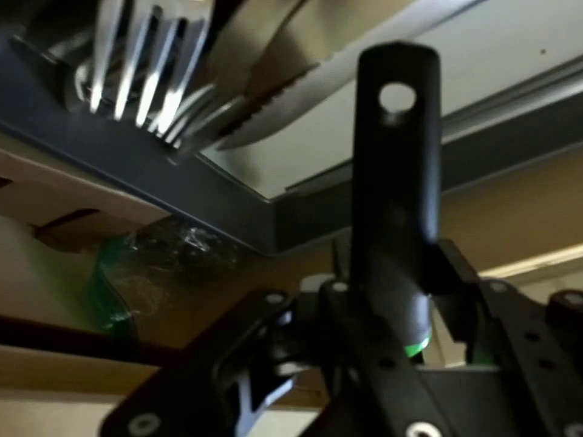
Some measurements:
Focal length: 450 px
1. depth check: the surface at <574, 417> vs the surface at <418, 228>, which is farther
The surface at <418, 228>.
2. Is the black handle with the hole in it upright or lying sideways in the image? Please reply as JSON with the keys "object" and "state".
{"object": "black handle", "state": "upright"}
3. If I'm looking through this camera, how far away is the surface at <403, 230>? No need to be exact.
14 centimeters.
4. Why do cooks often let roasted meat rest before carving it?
Resting helps the meat hold on to more of its juices when it's cut.
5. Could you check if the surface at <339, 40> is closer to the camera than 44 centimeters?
Yep.
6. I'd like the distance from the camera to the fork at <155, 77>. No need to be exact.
20 centimeters.
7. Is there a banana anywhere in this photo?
No, there isn't one.
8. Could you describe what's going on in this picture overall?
A black robotic gripper is in the foreground, with a black handle that has a hole near its end standing up between its fingers. Behind it is a dark-edged tray holding metal cutlery, including forks and a serrated knife. Some clear crinkled plastic and brown, cardboard-like surfaces can be seen off to the left.
